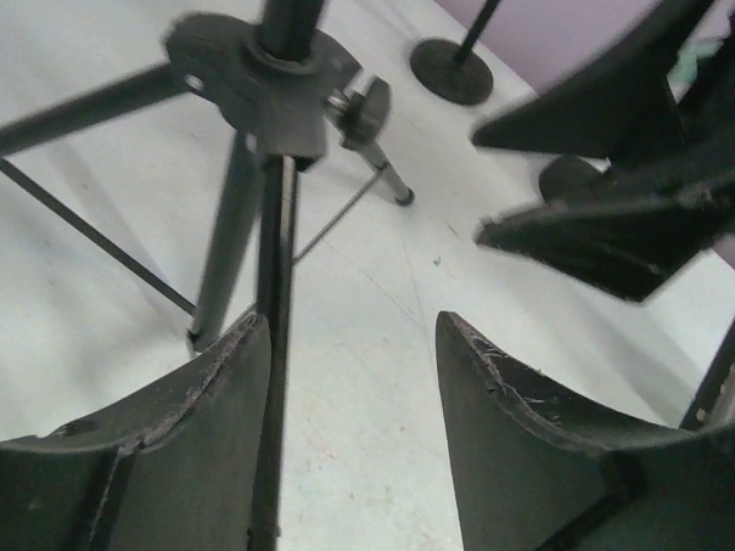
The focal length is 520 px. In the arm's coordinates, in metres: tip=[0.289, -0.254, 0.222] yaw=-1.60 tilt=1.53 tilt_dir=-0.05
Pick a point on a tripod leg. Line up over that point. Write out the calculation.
Tripod leg: at (147, 88)
Spot straight below the gripper: (237, 495)
Gap right in the image ≈ -0.075 m
Gap up in the image ≈ 0.087 m
Image right, in the arm's axes = (cos(yaw), sin(yaw)) = (cos(-1.60), sin(-1.60)) = (-0.029, -1.000)
Image up, in the arm's axes = (-sin(yaw), cos(yaw)) = (1.000, -0.029)
Move = gap right × image right + gap up × image up = -0.075 × (-0.029, -1.000) + 0.087 × (1.000, -0.029) = (0.089, 0.072) m
Goal = tip + move = (0.289, -0.254) + (0.089, 0.072) = (0.378, -0.182) m
Length of the move = √(0.089² + 0.072²) = 0.114 m
Lined up already (within 0.02 m)? 0.114 ≥ 0.02, so no
